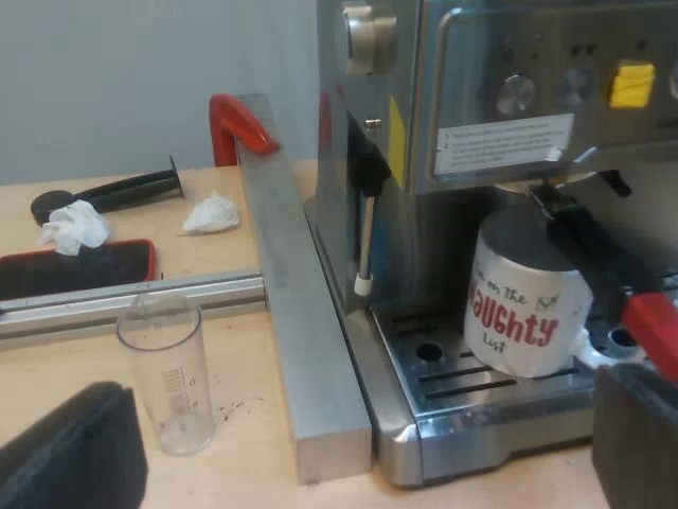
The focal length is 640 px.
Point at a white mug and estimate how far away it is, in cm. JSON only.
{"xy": [528, 306], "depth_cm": 40.6}
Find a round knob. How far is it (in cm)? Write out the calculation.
Location: (519, 90)
Endpoints: (510, 115), (523, 77)
Apparent size = sqrt((523 - 510)^2 + (115 - 77)^2) = 40 px
True size ≈ 1.8 cm
Depth = focal length * true size / apparent size = 640 * 1.8 / 40 = 28.8 cm
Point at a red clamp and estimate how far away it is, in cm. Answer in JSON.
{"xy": [231, 121], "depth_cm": 73.9}
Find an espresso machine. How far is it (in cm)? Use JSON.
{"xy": [452, 101], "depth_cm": 29.0}
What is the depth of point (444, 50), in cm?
27.5
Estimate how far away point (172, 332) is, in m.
0.436
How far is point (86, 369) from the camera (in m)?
0.523
